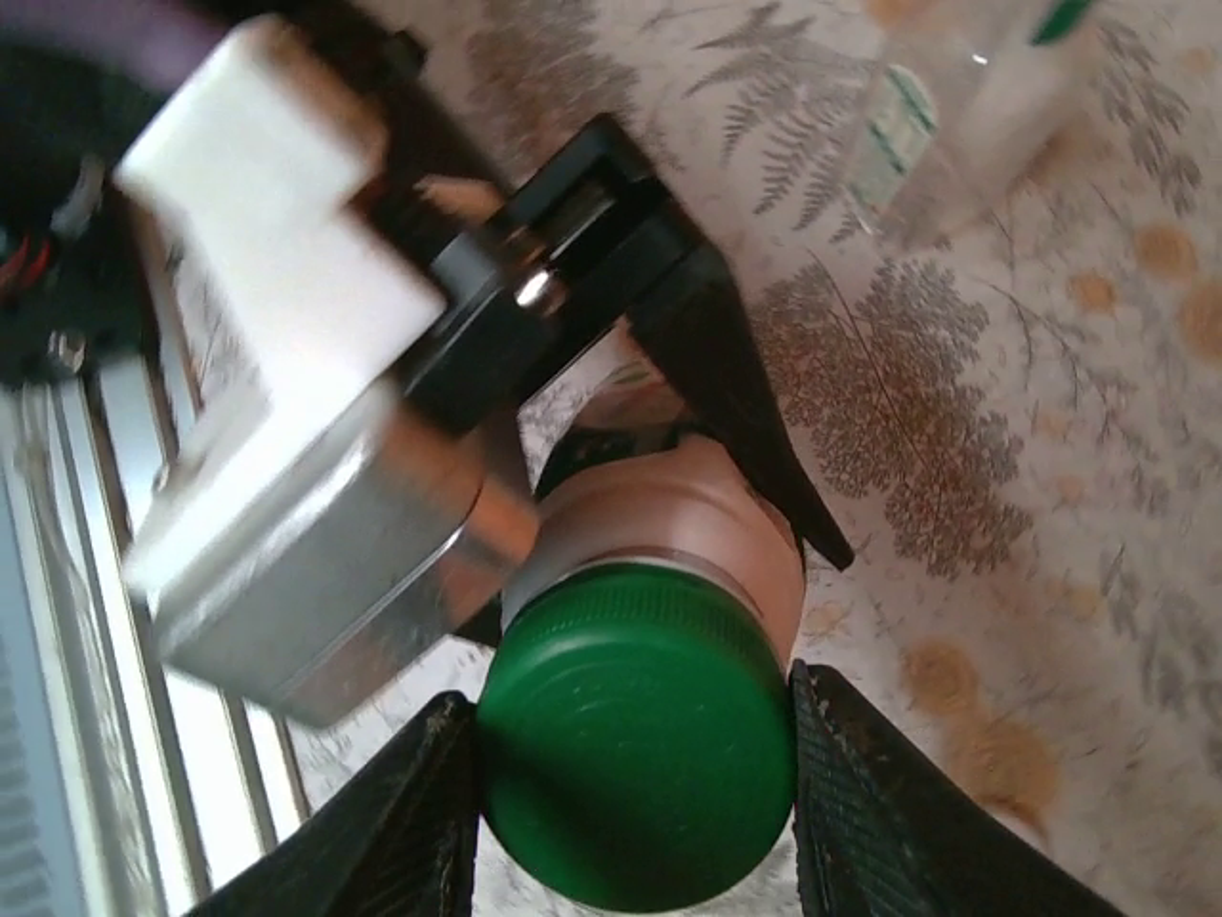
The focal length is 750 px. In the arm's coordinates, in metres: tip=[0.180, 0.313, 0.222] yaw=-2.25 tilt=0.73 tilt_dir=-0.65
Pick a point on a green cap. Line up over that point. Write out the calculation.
Green cap: pixel (638, 736)
Where the gripper would land: (629, 714)
Gap right in the picture ≈ 0.001 m
Gap up in the picture ≈ -0.003 m
Picture right, in the arm's axes = (cos(yaw), sin(yaw)) = (cos(-2.25), sin(-2.25)) = (-0.628, -0.778)
Picture up, in the arm's axes = (-sin(yaw), cos(yaw)) = (0.778, -0.628)
Move = gap right * picture right + gap up * picture up = 0.001 * (-0.628, -0.778) + (-0.003) * (0.778, -0.628) = (-0.003, 0.001) m
Target = tip + move = (0.180, 0.313) + (-0.003, 0.001) = (0.177, 0.314) m
Distance to move = sqrt((-0.003)^2 + 0.001^2) = 0.003 m
Lined up before moving (within 0.02 m)? 0.003 < 0.02, so yes
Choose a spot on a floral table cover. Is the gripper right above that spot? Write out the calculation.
Floral table cover: pixel (1003, 396)
Where the gripper would land: (629, 714)
Gap right in the picture ≈ 0.161 m
Gap up in the picture ≈ 0.116 m
Picture right, in the arm's axes = (cos(yaw), sin(yaw)) = (cos(-2.25), sin(-2.25)) = (-0.628, -0.778)
Picture up, in the arm's axes = (-sin(yaw), cos(yaw)) = (0.778, -0.628)
Move = gap right * picture right + gap up * picture up = 0.161 * (-0.628, -0.778) + 0.116 * (0.778, -0.628) = (-0.011, -0.198) m
Target = tip + move = (0.180, 0.313) + (-0.011, -0.198) = (0.169, 0.115) m
Distance to move = sqrt((-0.011)^2 + (-0.198)^2) = 0.198 m
Lined up (within 0.02 m)? 0.198 >= 0.02, so no
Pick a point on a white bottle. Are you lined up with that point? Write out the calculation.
White bottle: pixel (978, 81)
Where the gripper would land: (629, 714)
Gap right in the picture ≈ 0.116 m
Gap up in the picture ≈ 0.190 m
Picture right, in the arm's axes = (cos(yaw), sin(yaw)) = (cos(-2.25), sin(-2.25)) = (-0.628, -0.778)
Picture up, in the arm's axes = (-sin(yaw), cos(yaw)) = (0.778, -0.628)
Move = gap right * picture right + gap up * picture up = 0.116 * (-0.628, -0.778) + 0.190 * (0.778, -0.628) = (0.075, -0.210) m
Target = tip + move = (0.180, 0.313) + (0.075, -0.210) = (0.255, 0.103) m
Distance to move = sqrt(0.075^2 + (-0.210)^2) = 0.223 m
Lined up (within 0.02 m)? 0.223 >= 0.02, so no
